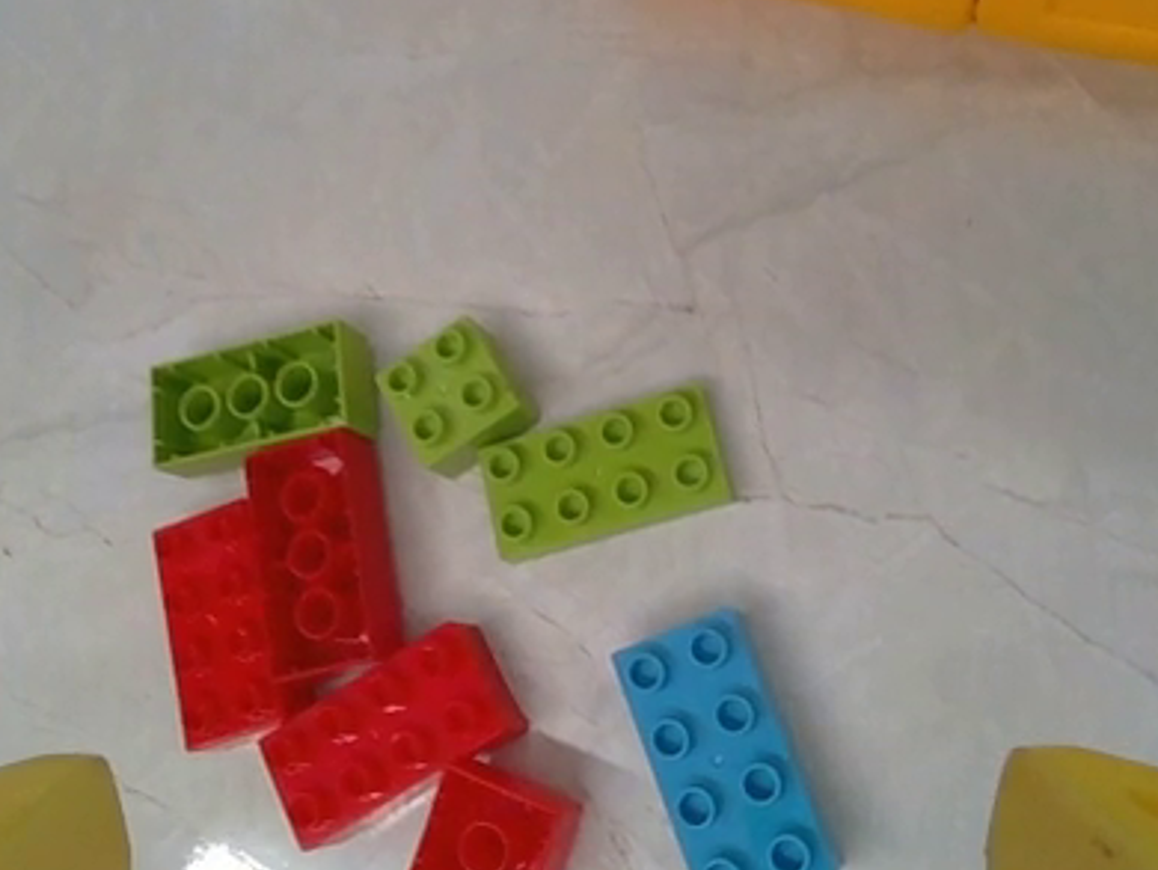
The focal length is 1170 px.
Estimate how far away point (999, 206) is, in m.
0.30
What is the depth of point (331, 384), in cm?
33.0
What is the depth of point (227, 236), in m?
0.38
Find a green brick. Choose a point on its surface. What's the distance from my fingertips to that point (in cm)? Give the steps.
Where the fingertips would meet: pixel (554, 812), depth ≈ 9.3 cm
Green brick: pixel (639, 464), depth ≈ 30.3 cm
Forward = object depth - fingertip depth = 30.3 - 9.3 = 21.0 cm
Right of the fingertips ≈ 2.6 cm
Down from the fingertips ≈ -1.1 cm
Total distance = sqrt(forward^2 + right^2 + down^2) = sqrt(21.0^2 + 2.6^2 + (-1.1)^2) = 21.2 cm
